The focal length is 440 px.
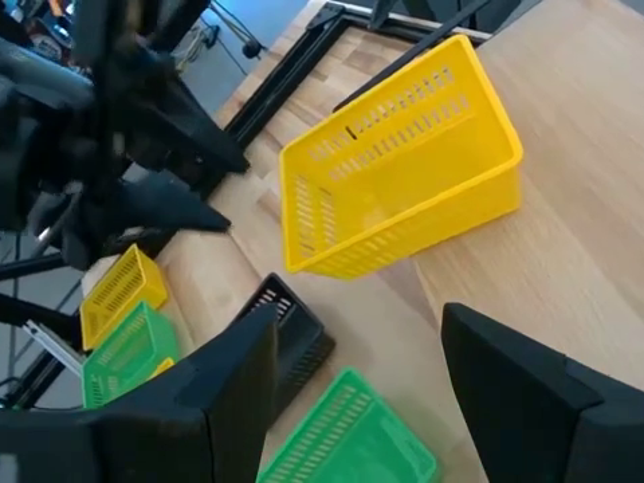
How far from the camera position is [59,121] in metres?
0.229

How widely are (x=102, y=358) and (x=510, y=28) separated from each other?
2.240 ft

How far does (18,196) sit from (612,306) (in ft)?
0.955

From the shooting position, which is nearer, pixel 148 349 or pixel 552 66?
pixel 552 66

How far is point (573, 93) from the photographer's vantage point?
0.898 feet

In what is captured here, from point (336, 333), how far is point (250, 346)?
1.340 ft

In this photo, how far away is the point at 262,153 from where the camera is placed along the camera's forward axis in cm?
73.0

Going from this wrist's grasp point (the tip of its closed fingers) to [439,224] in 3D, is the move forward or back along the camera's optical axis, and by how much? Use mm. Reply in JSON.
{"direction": "forward", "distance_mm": 144}

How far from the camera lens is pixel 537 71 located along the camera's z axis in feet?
0.976

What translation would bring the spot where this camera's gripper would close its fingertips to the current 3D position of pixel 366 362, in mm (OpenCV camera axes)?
(34, 104, 330)

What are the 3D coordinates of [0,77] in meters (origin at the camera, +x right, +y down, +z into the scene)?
(-0.164, -0.084, 0.221)

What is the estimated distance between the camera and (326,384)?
0.455 metres

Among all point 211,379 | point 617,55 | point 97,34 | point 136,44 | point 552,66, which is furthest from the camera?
point 552,66

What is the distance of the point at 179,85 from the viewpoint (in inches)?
9.94

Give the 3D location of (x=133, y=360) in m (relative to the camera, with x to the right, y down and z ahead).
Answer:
(-0.292, 0.185, 0.670)

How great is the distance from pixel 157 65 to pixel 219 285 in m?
0.440

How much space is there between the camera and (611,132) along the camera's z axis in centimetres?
24.8

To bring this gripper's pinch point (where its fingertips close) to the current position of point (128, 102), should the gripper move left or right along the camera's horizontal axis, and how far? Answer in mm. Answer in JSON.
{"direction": "left", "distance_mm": 112}

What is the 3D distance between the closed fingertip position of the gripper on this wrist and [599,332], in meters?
0.159

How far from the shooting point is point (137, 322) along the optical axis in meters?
0.654

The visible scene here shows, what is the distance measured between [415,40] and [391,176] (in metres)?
0.380

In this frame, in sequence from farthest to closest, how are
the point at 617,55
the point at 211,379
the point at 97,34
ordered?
the point at 617,55 → the point at 97,34 → the point at 211,379

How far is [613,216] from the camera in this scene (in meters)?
0.227

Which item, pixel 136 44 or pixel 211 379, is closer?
pixel 211 379

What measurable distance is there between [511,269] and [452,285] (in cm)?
3.5

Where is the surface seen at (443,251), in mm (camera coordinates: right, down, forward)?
(78, 7, 276)

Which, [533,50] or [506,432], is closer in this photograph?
[506,432]
